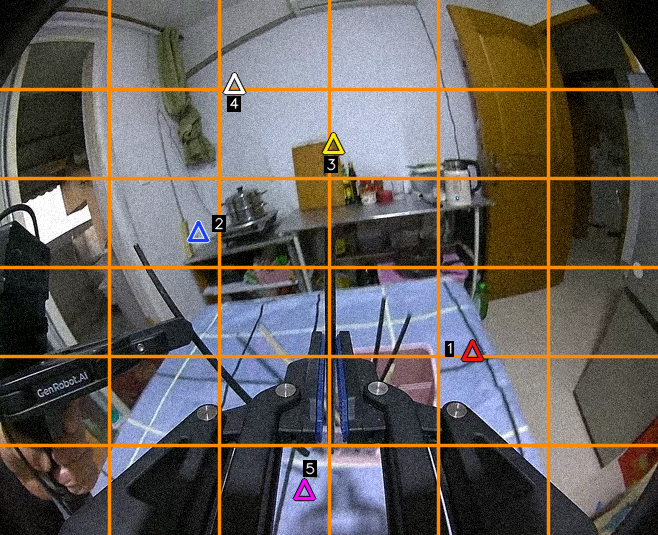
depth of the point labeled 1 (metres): 0.391
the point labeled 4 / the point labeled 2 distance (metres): 1.088
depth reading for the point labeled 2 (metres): 1.541
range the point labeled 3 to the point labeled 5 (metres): 1.621
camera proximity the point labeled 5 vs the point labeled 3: point labeled 5
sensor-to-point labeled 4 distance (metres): 1.291
